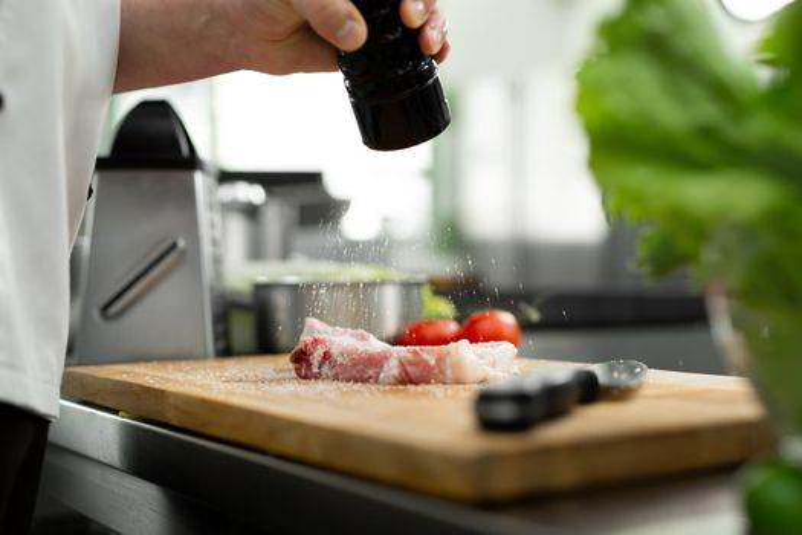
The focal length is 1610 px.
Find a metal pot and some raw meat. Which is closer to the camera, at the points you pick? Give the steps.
Metal pot: pixel (332, 308), depth ≈ 146.5 cm
Raw meat: pixel (396, 359), depth ≈ 106.6 cm
Comparison: 106.6 < 146.5
Answer: raw meat
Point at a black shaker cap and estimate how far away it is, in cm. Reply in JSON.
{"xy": [402, 118], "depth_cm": 114.8}
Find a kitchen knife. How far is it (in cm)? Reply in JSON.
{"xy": [553, 393], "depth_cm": 83.7}
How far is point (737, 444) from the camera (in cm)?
86.6
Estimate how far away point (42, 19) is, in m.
1.077
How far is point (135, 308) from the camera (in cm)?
142.8
